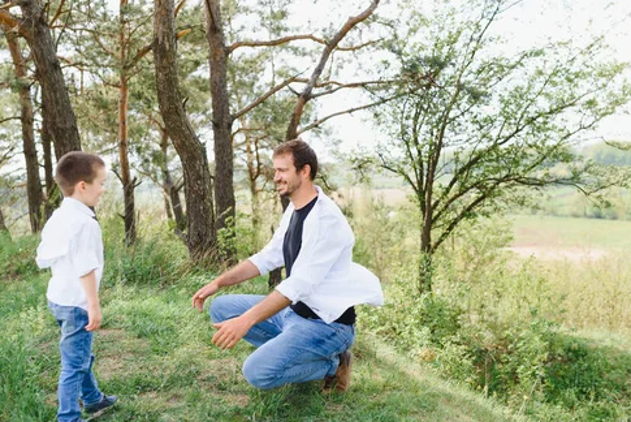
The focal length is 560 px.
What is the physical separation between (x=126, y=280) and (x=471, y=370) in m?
5.34

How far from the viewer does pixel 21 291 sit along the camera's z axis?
232 inches

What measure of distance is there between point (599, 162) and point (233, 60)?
9516 mm

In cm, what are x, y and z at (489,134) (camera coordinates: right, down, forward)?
(369, -161, 1190)

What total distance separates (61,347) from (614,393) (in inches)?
378

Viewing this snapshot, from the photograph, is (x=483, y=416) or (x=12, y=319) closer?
(x=483, y=416)

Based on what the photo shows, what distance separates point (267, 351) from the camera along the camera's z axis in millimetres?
3107

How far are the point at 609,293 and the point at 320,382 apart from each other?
14249 millimetres

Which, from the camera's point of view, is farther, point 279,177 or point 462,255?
point 462,255

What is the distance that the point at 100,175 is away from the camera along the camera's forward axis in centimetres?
287

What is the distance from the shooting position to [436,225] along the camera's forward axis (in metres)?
13.5

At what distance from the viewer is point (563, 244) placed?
800 inches

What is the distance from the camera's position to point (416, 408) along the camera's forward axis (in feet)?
11.5

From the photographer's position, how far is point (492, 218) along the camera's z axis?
14.2 m

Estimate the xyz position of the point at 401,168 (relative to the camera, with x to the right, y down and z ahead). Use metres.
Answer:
(1.95, -0.96, 12.76)

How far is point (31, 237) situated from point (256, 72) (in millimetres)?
8862

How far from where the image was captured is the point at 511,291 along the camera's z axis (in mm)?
10318

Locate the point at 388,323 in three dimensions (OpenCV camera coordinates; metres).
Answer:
(1.13, 1.74, 8.67)

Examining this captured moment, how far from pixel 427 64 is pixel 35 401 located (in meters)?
8.56

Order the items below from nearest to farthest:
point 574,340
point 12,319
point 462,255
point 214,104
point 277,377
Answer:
1. point 277,377
2. point 12,319
3. point 214,104
4. point 574,340
5. point 462,255

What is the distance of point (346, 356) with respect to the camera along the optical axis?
140 inches

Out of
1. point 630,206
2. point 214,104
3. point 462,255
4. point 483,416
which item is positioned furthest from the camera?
point 630,206

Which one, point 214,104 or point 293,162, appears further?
point 214,104
